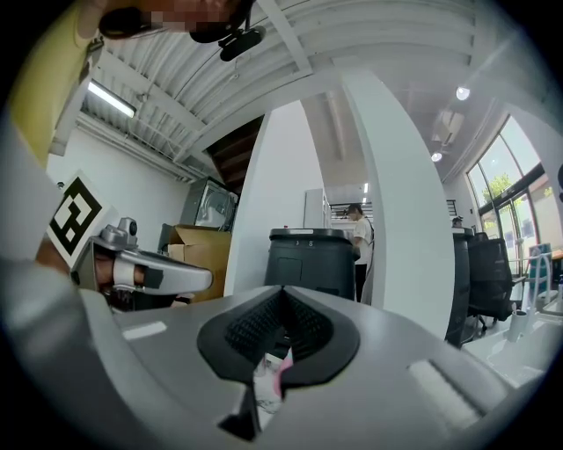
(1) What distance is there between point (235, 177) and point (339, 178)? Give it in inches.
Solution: 187.8
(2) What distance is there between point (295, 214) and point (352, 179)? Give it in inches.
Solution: 198.2
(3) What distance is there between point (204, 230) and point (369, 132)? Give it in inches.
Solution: 49.5
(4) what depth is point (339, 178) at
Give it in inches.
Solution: 214.7
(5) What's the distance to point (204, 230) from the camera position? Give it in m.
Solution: 1.038
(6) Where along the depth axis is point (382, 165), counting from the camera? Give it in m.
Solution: 0.347
